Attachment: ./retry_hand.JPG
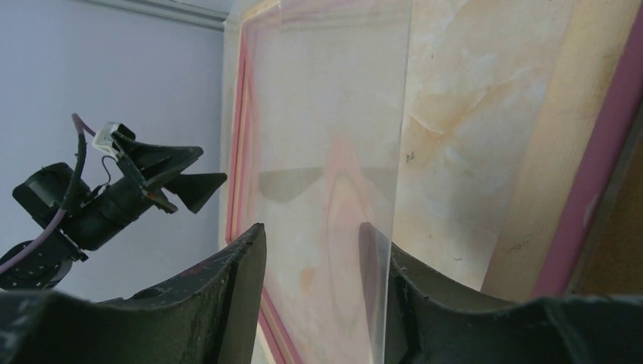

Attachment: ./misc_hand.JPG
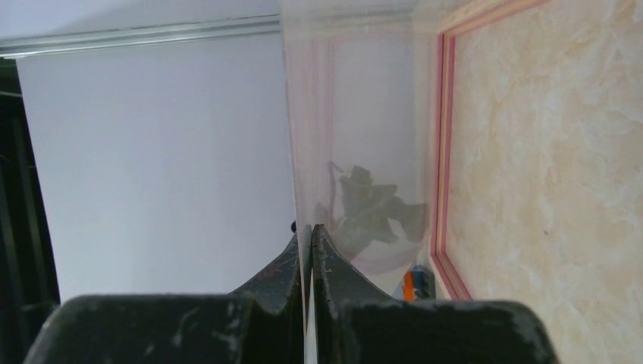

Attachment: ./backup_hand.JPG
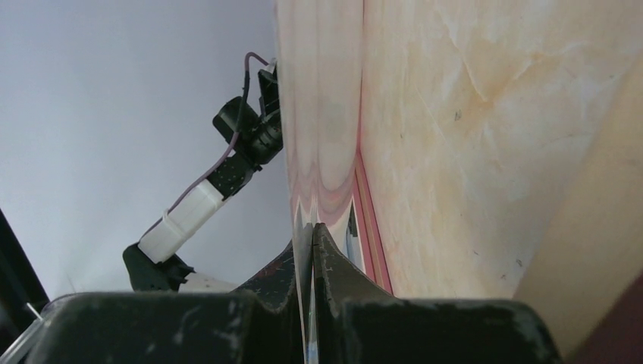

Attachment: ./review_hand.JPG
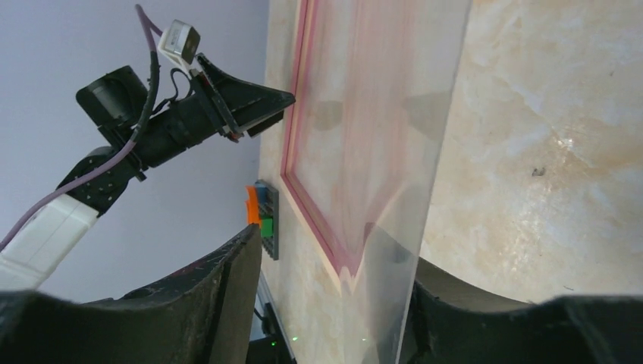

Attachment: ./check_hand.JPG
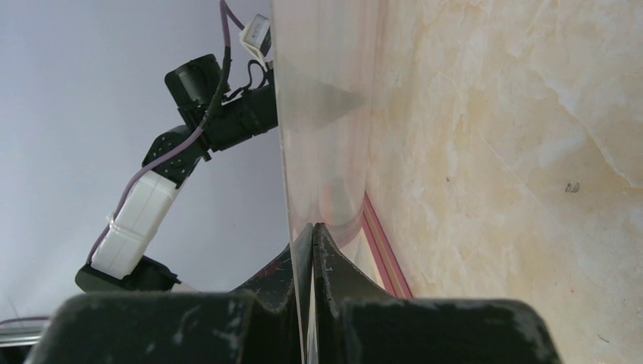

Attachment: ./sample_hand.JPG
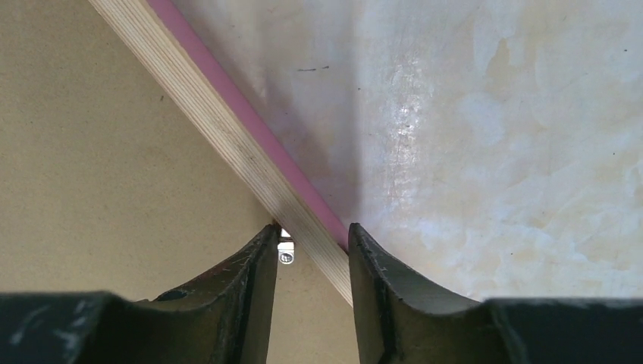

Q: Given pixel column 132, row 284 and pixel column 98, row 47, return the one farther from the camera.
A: pixel column 132, row 284
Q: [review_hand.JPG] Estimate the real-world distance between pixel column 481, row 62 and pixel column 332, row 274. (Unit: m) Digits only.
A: 0.255
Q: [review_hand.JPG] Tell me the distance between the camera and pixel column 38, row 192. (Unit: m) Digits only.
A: 0.616
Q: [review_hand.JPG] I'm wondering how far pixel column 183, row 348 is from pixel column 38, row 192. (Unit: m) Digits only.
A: 0.756
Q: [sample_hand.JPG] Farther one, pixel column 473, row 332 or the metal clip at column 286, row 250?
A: metal clip at column 286, row 250
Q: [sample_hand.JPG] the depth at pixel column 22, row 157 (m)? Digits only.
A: 0.143
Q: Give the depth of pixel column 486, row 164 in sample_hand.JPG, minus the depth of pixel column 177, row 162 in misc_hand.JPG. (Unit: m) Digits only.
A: -0.634
